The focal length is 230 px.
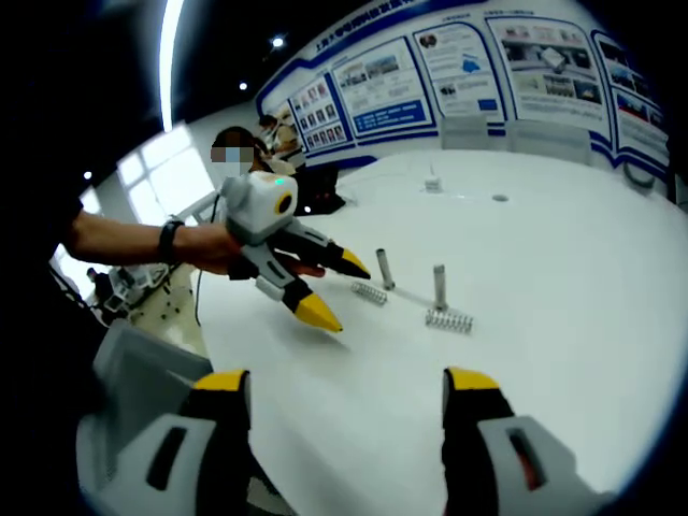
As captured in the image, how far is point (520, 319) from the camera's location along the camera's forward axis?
7.23 inches

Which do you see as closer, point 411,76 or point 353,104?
point 411,76

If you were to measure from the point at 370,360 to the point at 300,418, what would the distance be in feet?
0.305

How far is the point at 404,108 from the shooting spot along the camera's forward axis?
6.274ft

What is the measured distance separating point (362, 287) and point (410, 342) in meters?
0.108

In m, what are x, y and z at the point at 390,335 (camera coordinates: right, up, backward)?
(0.047, -0.075, -0.233)

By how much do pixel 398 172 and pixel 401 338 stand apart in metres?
0.697

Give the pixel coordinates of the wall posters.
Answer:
[473,65]

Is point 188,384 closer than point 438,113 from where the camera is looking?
Yes

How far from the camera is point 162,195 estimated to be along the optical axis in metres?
2.944

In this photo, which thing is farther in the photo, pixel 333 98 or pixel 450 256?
pixel 333 98

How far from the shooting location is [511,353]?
0.531 feet

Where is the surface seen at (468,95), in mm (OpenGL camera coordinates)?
(1076, 1530, -1363)

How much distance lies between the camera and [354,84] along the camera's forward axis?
2.062m

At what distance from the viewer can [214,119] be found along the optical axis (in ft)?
10.392

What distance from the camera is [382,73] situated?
5.752ft

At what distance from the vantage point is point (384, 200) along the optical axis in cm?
56.8

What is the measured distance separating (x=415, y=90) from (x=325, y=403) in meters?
2.517
